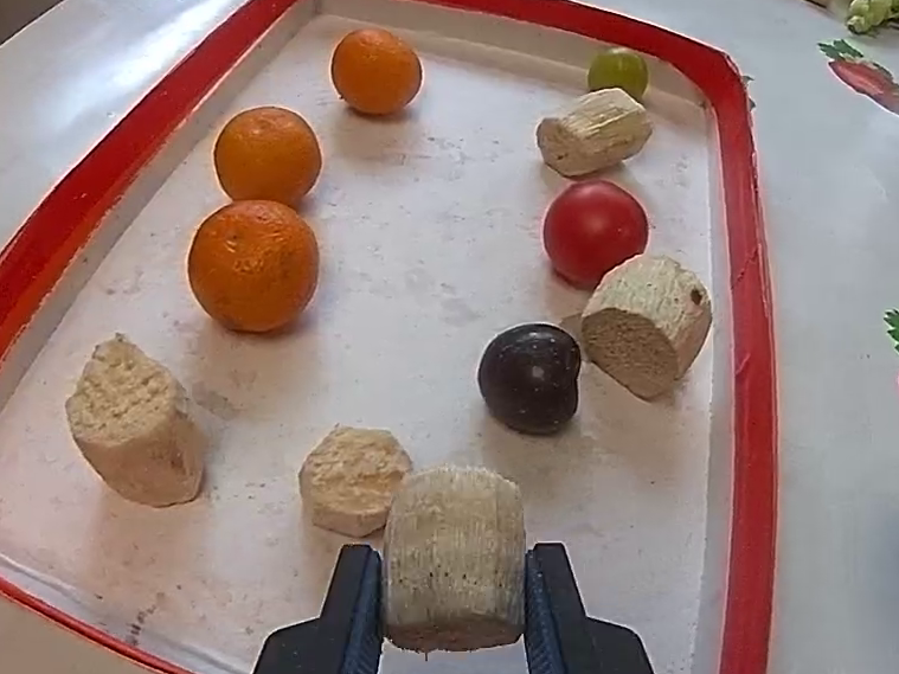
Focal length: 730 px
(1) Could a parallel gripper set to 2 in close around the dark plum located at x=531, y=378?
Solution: yes
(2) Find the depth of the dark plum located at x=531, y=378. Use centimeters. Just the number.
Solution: 17.9
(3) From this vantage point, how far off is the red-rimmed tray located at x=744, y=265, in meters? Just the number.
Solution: 0.217
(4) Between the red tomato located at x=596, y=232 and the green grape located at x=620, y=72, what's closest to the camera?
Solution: red tomato
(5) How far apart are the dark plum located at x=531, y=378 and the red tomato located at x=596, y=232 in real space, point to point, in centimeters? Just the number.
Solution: 5.8
